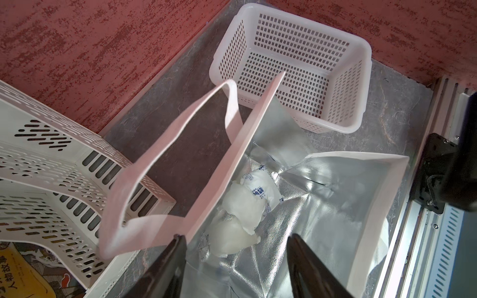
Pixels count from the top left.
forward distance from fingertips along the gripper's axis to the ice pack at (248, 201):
8.0 in
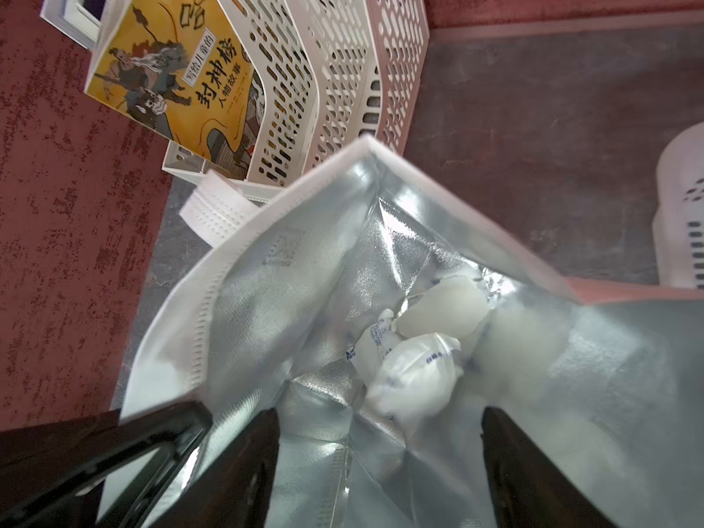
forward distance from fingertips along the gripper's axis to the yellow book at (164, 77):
10.8 in
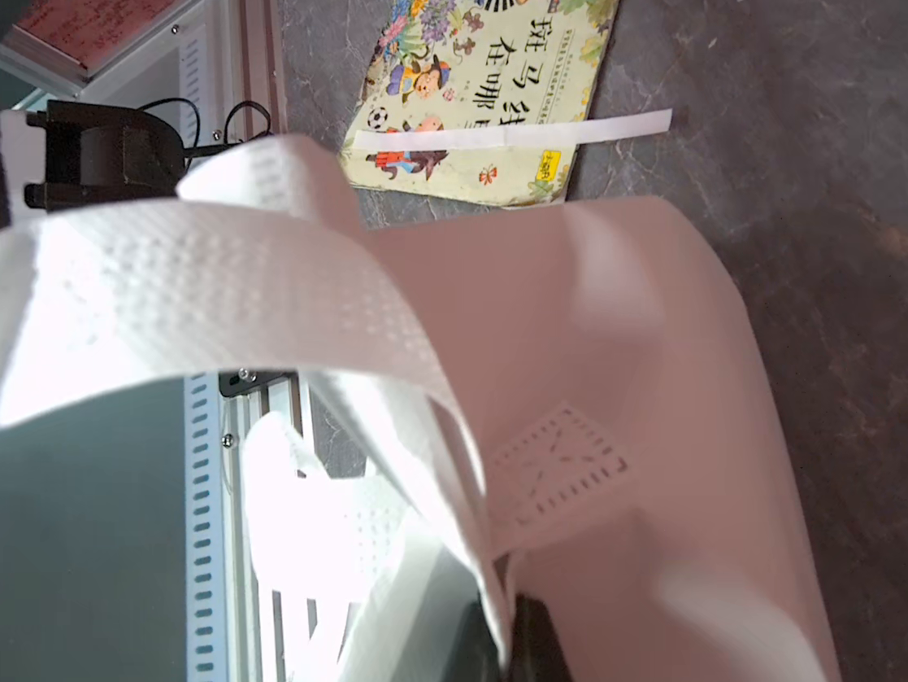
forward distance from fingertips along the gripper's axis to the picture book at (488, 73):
13.5 in
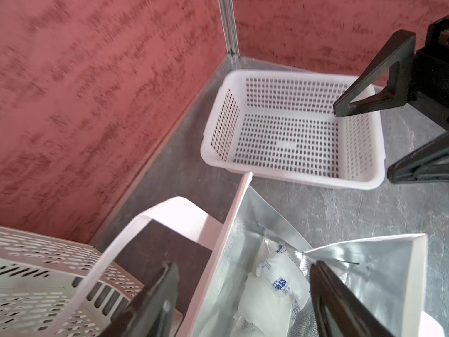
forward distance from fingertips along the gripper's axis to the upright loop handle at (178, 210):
2.3 in
